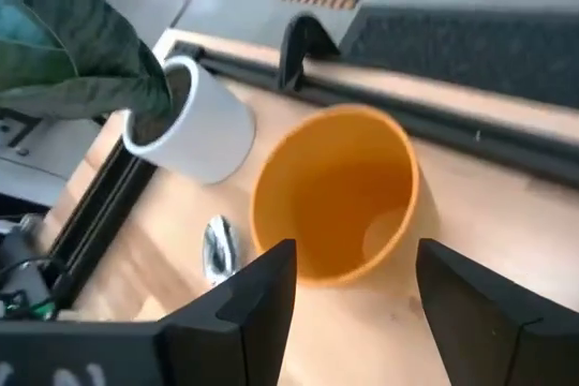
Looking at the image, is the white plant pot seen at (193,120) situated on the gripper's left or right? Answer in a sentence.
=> Relative to the end effector, the white plant pot falls on the left.
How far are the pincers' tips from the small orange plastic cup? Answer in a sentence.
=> From the fingertips, the distance to the small orange plastic cup comes to 9.5 centimeters.
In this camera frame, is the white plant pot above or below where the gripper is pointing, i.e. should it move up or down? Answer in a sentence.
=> In the camera picture, the jaws need to travel toward the white plant pot by going up.
